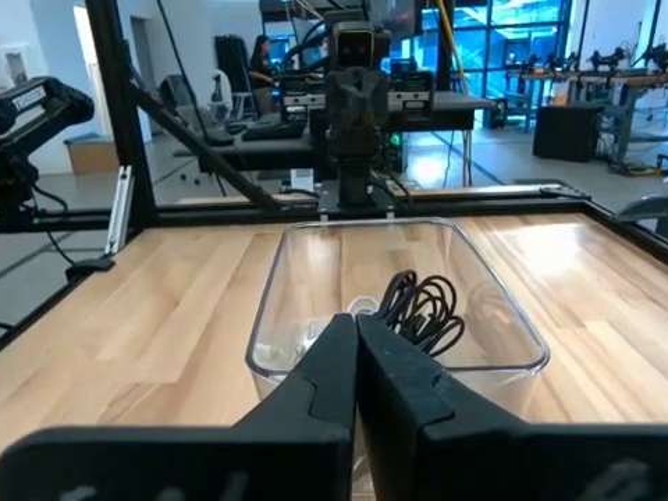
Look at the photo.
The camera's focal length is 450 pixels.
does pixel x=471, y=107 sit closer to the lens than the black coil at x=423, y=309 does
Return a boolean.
False

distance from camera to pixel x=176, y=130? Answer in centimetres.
69.9

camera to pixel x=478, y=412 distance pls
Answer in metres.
0.062

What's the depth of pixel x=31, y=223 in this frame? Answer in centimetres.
76.6

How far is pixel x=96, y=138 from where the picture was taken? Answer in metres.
4.451

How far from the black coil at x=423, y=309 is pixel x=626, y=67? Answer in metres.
5.228

